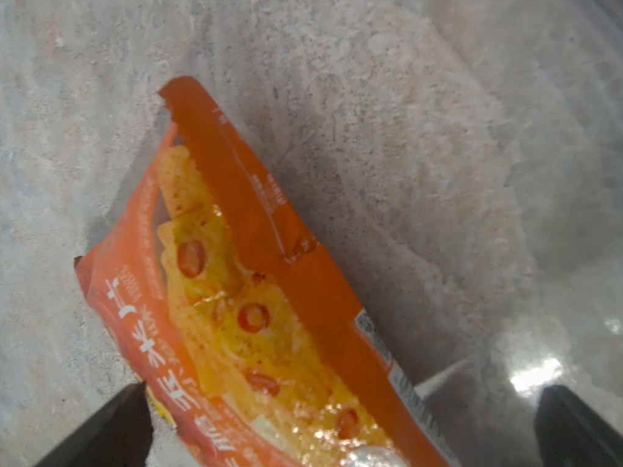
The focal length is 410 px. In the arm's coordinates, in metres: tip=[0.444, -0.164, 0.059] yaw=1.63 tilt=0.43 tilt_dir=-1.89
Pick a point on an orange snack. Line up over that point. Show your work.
Orange snack: at (259, 327)
Spot straight below the gripper: (382, 350)
Gap right in the image: about -0.031 m
Gap up in the image: about 0.007 m
Image right, in the arm's axes = (cos(yaw), sin(yaw)) = (cos(1.63), sin(1.63)) = (-0.059, 0.998)
Image up, in the arm's axes = (-sin(yaw), cos(yaw)) = (-0.998, -0.059)
Move = gap right * image right + gap up * image up = -0.031 * (-0.059, 0.998) + 0.007 * (-0.998, -0.059) = (-0.005, -0.031) m
New position = tip + move = (0.444, -0.164) + (-0.005, -0.031) = (0.439, -0.195) m
Distance to move = sqrt((-0.005)^2 + (-0.031)^2) = 0.031 m
Lined up to begin with (within 0.02 m)? 0.031 >= 0.02, so no
